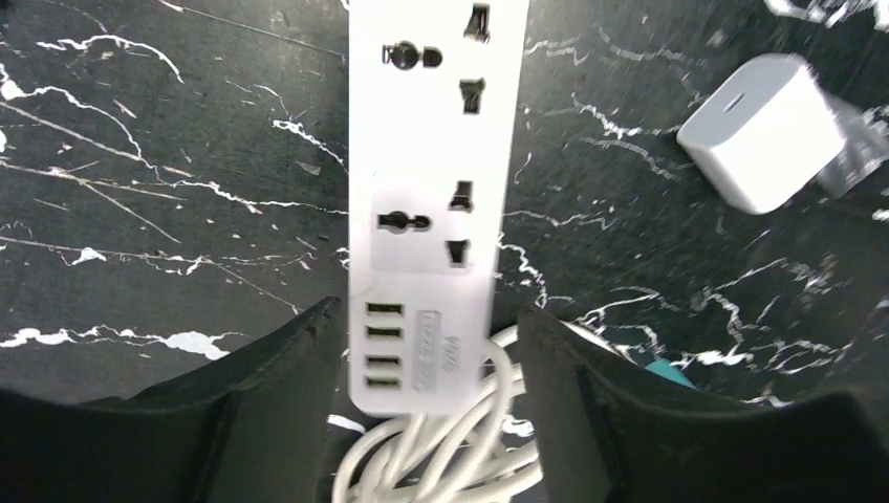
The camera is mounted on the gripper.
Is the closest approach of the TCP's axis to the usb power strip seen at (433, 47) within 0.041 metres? Nope.
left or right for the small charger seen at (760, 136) Right.
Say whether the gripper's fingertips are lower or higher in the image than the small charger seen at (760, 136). Lower.
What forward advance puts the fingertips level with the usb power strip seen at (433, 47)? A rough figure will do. Approximately 0.04 metres.
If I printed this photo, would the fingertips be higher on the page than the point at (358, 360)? Yep.
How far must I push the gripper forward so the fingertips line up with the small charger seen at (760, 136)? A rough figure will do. Approximately 0.05 metres.
